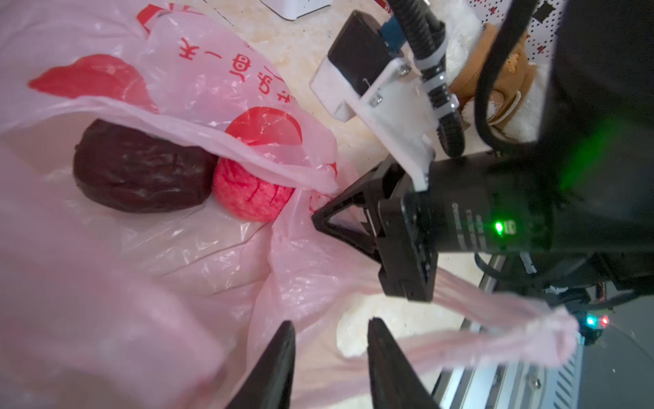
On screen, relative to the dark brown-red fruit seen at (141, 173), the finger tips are lower.
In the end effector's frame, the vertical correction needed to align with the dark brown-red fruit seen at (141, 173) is 0.038 metres up.
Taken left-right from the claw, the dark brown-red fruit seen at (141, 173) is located 0.118 metres to the left.
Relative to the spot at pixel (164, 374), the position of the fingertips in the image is higher.
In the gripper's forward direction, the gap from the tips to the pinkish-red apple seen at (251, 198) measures 0.092 metres.
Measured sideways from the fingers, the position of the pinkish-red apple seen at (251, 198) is 0.058 metres to the left.
